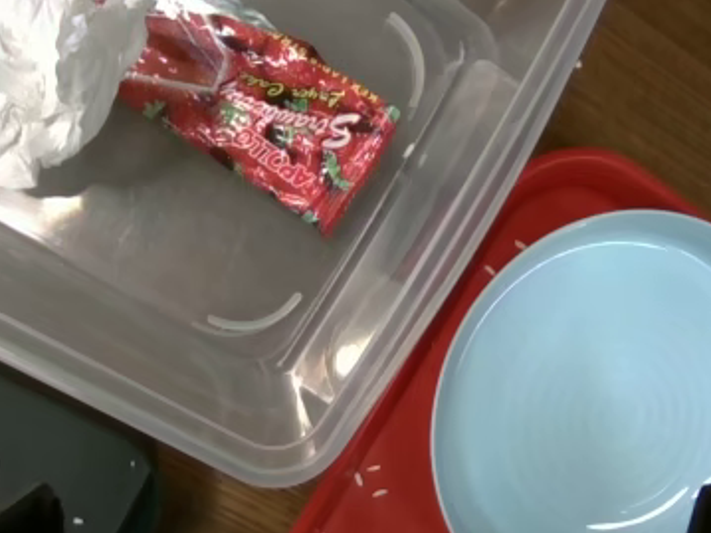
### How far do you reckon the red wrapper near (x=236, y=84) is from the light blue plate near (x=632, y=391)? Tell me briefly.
Straight line: 21.6 cm.

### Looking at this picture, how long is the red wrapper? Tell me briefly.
Around 9.2 cm, longest side.

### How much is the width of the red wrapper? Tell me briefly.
Maybe 5.2 cm.

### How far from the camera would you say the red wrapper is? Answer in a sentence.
It's 23.3 cm away.

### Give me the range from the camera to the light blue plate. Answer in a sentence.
The depth is 29.4 cm.

